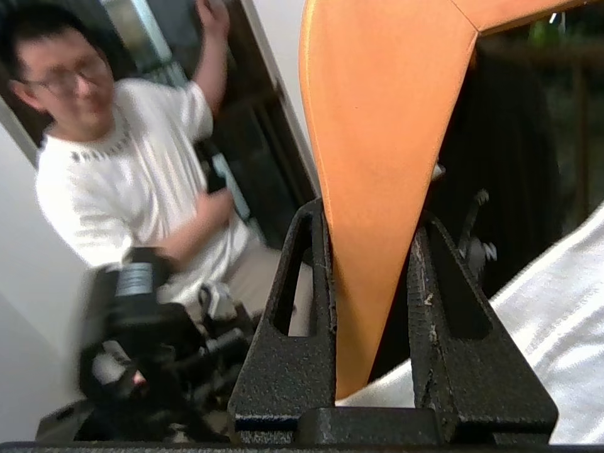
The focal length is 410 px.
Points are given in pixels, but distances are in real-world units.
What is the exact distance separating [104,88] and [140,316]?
989mm

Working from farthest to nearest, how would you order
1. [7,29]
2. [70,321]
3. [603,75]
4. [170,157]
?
[70,321], [170,157], [7,29], [603,75]

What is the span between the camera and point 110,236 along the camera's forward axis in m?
1.07

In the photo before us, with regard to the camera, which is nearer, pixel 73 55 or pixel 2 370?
pixel 73 55

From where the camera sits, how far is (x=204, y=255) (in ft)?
4.08

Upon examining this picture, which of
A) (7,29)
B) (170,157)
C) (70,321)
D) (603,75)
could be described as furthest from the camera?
(70,321)

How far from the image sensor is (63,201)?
3.420 ft

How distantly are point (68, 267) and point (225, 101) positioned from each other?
85.5 centimetres

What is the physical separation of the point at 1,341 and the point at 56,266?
303 mm

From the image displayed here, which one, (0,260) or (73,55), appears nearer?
(73,55)

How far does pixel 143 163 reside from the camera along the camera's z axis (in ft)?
3.88

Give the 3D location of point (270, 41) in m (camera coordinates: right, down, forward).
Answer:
(-0.114, -0.656, 1.449)

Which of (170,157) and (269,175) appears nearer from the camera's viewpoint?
(170,157)

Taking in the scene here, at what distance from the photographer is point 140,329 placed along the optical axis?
8.69 inches

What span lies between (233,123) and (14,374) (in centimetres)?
118.5

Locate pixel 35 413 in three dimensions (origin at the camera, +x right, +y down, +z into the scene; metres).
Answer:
(-0.932, 0.655, 1.472)

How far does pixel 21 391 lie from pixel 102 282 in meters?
1.57

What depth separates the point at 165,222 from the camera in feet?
3.92

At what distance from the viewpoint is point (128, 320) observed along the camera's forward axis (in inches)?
8.69

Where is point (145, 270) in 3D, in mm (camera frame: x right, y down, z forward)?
(-100, 28, 266)

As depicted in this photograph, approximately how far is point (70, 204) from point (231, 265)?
1.527 ft

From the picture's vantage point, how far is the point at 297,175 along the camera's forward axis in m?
1.70

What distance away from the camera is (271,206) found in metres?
1.77
